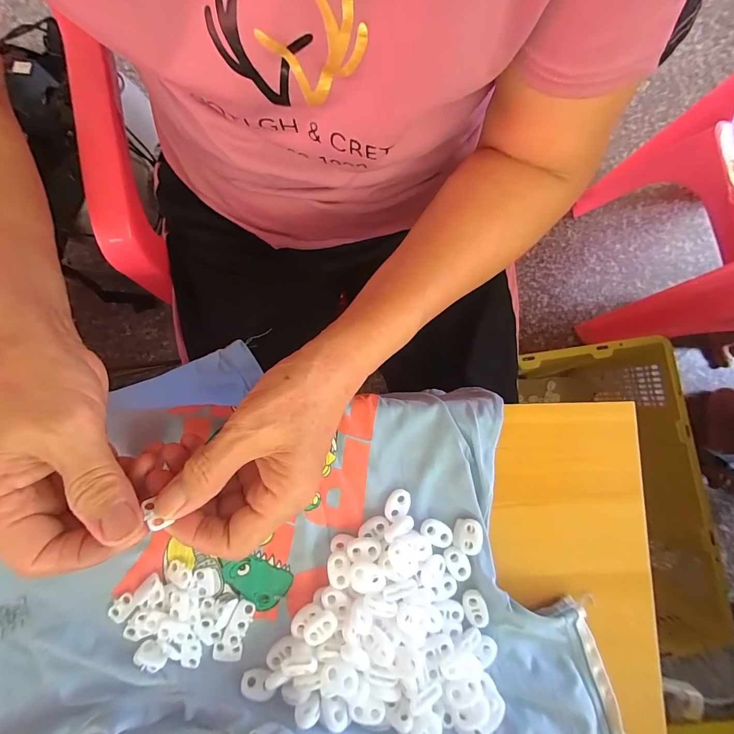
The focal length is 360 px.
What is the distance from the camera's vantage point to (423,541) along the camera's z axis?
0.242 m

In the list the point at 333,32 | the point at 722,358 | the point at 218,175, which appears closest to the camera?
the point at 333,32

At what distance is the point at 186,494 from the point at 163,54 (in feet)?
0.745

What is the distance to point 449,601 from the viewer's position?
24.1 cm

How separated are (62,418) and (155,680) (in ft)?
0.610

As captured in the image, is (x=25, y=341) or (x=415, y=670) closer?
(x=25, y=341)

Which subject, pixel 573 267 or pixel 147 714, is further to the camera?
pixel 573 267

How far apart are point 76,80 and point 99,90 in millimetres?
17

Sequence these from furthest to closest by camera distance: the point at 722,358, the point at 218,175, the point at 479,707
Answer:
the point at 722,358 → the point at 218,175 → the point at 479,707

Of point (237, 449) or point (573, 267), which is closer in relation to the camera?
point (237, 449)

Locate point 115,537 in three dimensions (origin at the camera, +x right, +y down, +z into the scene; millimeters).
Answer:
(-117, 79, 166)

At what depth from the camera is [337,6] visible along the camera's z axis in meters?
0.158

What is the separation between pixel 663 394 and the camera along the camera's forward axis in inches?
22.64

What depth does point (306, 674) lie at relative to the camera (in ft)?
0.712

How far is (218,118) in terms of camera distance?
0.244m

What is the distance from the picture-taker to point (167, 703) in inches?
8.83

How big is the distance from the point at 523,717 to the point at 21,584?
338 mm

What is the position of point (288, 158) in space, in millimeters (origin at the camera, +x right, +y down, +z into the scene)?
(-58, -153, 261)

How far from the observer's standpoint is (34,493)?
0.171 meters

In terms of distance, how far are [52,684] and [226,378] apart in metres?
0.245

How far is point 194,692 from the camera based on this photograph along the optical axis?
22.4 cm

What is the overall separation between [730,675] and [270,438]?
3.989 feet

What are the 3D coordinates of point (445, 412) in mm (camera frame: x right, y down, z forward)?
(56, 33, 254)
